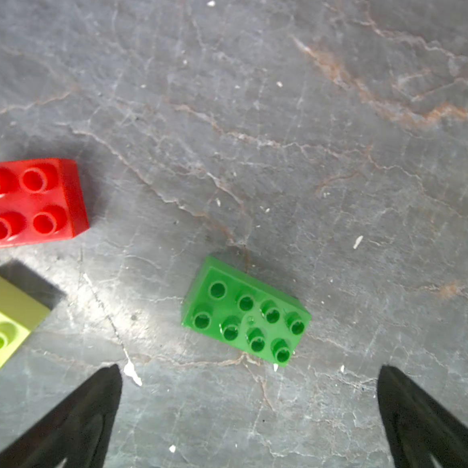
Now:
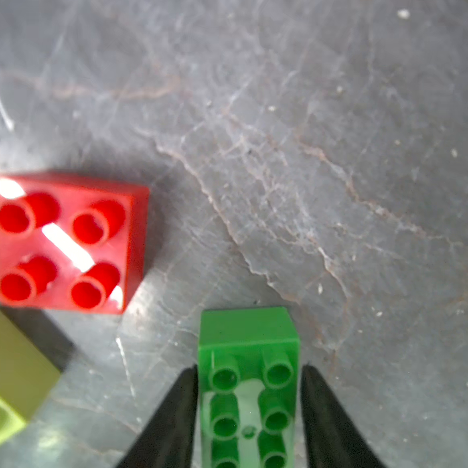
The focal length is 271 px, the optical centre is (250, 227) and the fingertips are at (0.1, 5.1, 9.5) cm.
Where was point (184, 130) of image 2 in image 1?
[88, 115]
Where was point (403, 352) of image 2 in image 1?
[295, 234]
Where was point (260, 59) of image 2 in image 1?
[125, 56]
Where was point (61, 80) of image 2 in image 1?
out of view
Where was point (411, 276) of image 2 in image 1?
[281, 177]
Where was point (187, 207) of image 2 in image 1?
[106, 167]
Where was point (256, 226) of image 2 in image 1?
[158, 168]
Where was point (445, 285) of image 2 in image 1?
[308, 177]
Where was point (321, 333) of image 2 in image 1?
[230, 235]
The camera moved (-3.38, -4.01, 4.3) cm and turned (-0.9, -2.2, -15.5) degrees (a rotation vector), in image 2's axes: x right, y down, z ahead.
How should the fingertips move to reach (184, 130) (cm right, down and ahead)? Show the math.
In image 1: (88, 115)
Lens distortion: small
Without the rotation = (88, 115) rotated by (0.9, 2.2, 15.5) degrees = (136, 75)
Disparity in y = 75 - 130 = -55 px
Pixels from centre = 75 - 227 = -152 px
Depth = (focal length · move down - pixels from centre · move ahead) / disparity = (271 · (-4.01) - (-152) · 4.3) / (-55) = (-1086.71 - (-653.6)) / (-55) = -433.11 / (-55) = 7.9 cm
Right of the camera = (x - centre x) · depth / focal length = (184 - 250) · 7.9 / 271 = -1.9 cm
Down from the camera = (y - centre y) · depth / focal length = (130 - 227) · 7.9 / 271 = -2.8 cm
From the fingertips = (right, down, depth) - fingertips = (-1.9, -2.8, 7.9) - (0.1, 5.1, 9.5) = (-2.0, -7.9, -1.6) cm
If I closed now, would that point be between the fingertips? no
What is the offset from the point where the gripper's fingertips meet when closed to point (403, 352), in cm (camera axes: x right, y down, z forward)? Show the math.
In image 1: (295, 234)
Lens distortion: small
Without the rotation = (295, 234) rotated by (0.9, 2.2, 15.5) degrees = (303, 243)
Disparity in y = 243 - 352 = -109 px
Pixels from centre = 243 - 227 = 16 px
Depth = (focal length · move down - pixels from centre · move ahead) / disparity = (271 · (-4.01) - 16 · 4.3) / (-109) = (-1086.71 - 68.8) / (-109) = -1155.51 / (-109) = 10.6 cm
Right of the camera ≈ 6.0 cm
Down from the camera ≈ 4.6 cm
From the fingertips = (right, down, depth) - fingertips = (6.0, 4.6, 10.6) - (0.1, 5.1, 9.5) = (5.9, -0.5, 1.1) cm
If I closed now, would that point be between the fingertips? no
